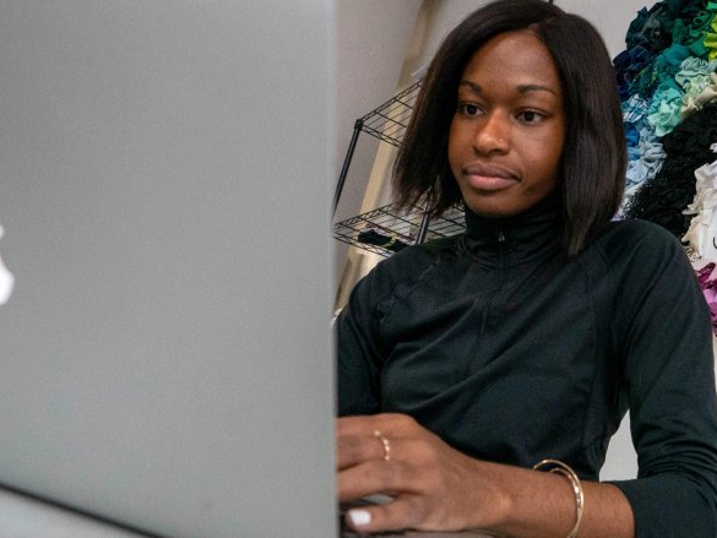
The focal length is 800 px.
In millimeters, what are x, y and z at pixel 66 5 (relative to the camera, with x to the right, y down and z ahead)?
(-127, -115, 346)

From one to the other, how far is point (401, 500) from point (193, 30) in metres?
0.27

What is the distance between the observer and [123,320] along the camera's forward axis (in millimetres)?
337

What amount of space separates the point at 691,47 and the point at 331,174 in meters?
1.56

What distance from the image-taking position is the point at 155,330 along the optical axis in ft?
1.09

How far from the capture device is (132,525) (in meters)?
0.36

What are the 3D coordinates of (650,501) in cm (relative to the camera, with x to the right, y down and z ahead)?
(22, 17, 61)

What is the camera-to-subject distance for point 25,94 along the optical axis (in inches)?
13.8

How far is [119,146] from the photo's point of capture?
33cm

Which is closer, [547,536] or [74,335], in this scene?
[74,335]

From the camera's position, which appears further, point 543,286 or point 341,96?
point 341,96

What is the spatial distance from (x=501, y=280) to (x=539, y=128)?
174mm

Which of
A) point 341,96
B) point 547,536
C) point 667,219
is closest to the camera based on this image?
point 547,536

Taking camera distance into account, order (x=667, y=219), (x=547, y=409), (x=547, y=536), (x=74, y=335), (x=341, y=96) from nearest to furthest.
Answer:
(x=74, y=335), (x=547, y=536), (x=547, y=409), (x=667, y=219), (x=341, y=96)

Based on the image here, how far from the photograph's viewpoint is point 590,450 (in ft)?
2.66

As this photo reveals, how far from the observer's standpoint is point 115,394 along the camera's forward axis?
0.34 meters

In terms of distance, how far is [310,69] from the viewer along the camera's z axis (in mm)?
300

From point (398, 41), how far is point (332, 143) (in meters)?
2.34

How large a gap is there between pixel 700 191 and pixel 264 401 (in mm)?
1393

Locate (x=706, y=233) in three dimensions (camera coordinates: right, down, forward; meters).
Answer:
(0.64, -0.07, 1.48)

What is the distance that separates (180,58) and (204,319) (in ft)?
0.35

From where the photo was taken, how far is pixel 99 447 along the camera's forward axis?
348 mm

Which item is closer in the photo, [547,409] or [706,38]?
[547,409]
